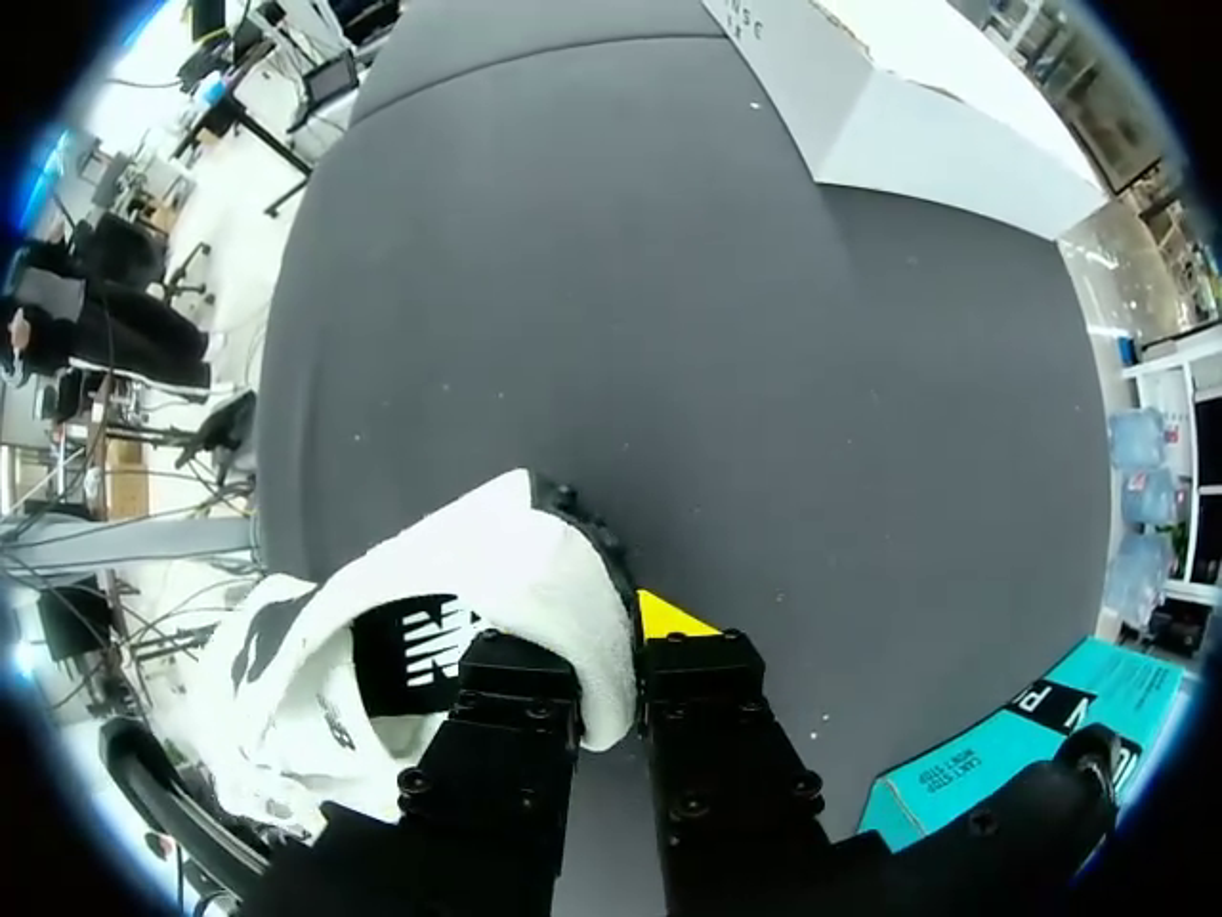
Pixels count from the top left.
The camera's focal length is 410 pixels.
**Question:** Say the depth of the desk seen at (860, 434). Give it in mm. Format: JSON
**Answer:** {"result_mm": 174}

